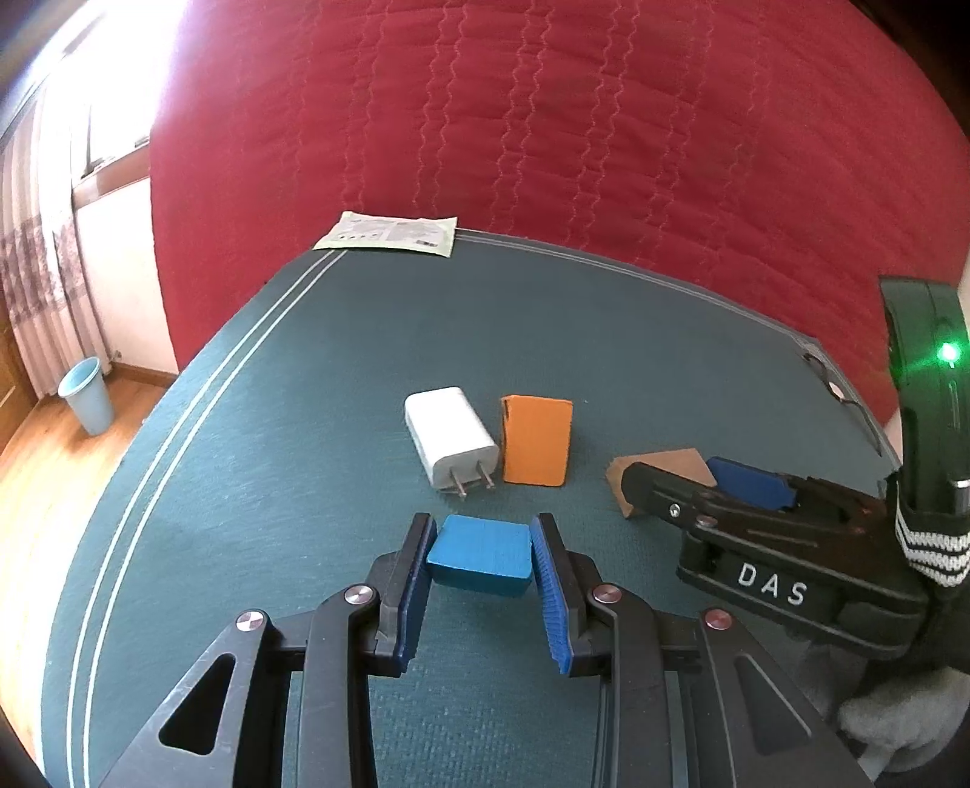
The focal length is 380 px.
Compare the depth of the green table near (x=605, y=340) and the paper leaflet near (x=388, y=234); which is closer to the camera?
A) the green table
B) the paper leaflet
A)
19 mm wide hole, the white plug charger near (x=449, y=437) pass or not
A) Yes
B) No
B)
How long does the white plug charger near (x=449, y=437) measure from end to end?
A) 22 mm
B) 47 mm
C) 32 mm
B)
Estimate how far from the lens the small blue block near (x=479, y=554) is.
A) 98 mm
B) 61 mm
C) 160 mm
A)
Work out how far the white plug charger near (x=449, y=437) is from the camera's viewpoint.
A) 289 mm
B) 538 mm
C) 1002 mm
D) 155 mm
D)
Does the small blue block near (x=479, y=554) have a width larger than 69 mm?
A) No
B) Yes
A)
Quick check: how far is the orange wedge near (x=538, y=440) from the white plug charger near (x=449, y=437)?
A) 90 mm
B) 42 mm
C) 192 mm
B)
